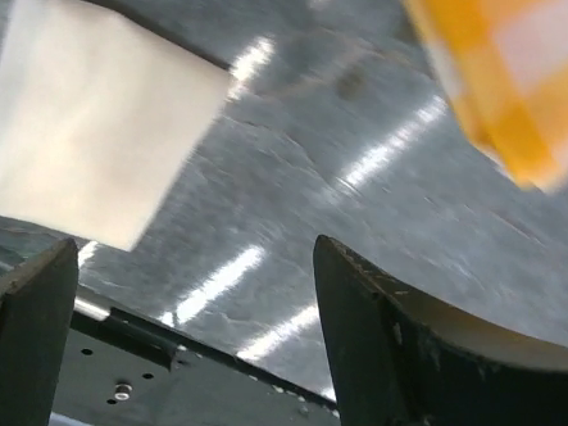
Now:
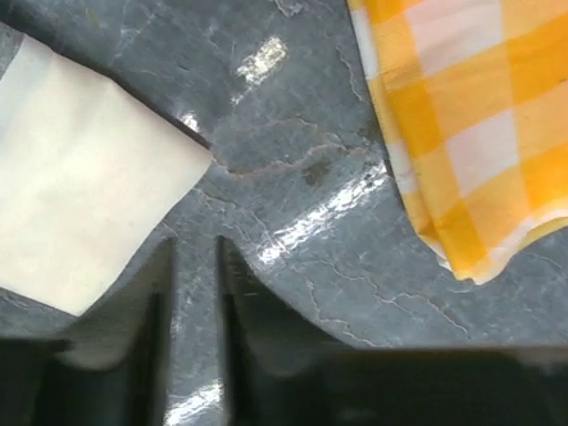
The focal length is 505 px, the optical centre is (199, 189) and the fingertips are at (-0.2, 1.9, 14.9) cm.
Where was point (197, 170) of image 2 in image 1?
[220, 95]
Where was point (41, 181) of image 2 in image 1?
[66, 123]
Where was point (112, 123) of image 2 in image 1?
[125, 57]
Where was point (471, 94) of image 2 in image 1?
out of view
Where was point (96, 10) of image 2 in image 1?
out of view
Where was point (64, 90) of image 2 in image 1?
[71, 29]
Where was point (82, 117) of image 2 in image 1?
[94, 54]
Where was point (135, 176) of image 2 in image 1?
[157, 109]
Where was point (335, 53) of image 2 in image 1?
out of view
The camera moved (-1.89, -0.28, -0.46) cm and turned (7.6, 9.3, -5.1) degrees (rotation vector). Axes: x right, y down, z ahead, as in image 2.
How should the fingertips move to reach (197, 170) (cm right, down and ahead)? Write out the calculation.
Match in image 1: (220, 95)
Lens distortion: small
Without the rotation = (220, 95) rotated by (-7.6, -9.3, 5.1) degrees = (143, 161)
Disparity in x = 143 - 197 = -54 px
Pixels from centre = 143 - 199 = -56 px
Depth = (focal length × move right - pixels from centre × move ahead) / disparity = (505 × (-1.89) - (-56) × (-0.46)) / (-54) = (-954.45 - 25.76) / (-54) = -980.21 / (-54) = 18.2 cm
Right of the camera = (x - centre x) × depth / focal length = (197 - 199) × 18.2 / 505 = -0.1 cm
Down from the camera = (y - centre y) × depth / focal length = (170 - 189) × 18.2 / 505 = -0.7 cm
From the fingertips = (right, down, depth) - fingertips = (-0.1, -0.7, 18.2) - (-0.2, 1.9, 14.9) = (0.1, -2.6, 3.3) cm
Between the fingers? no
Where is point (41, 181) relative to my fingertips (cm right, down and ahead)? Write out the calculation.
Match in image 1: (66, 123)
Lens distortion: small
Without the rotation = (66, 123) rotated by (-7.6, -9.3, 5.1) degrees = (-21, 173)
Disparity in x = -21 - 41 = -62 px
Pixels from centre = -21 - 199 = -220 px
Depth = (focal length × move right - pixels from centre × move ahead) / disparity = (505 × (-1.89) - (-220) × (-0.46)) / (-62) = (-954.45 - 101.2) / (-62) = -1055.65 / (-62) = 17.0 cm
Right of the camera = (x - centre x) × depth / focal length = (41 - 199) × 17.0 / 505 = -5.3 cm
Down from the camera = (y - centre y) × depth / focal length = (181 - 189) × 17.0 / 505 = -0.3 cm
From the fingertips = (right, down, depth) - fingertips = (-5.3, -0.3, 17.0) - (-0.2, 1.9, 14.9) = (-5.1, -2.2, 2.1) cm
Between the fingers? no
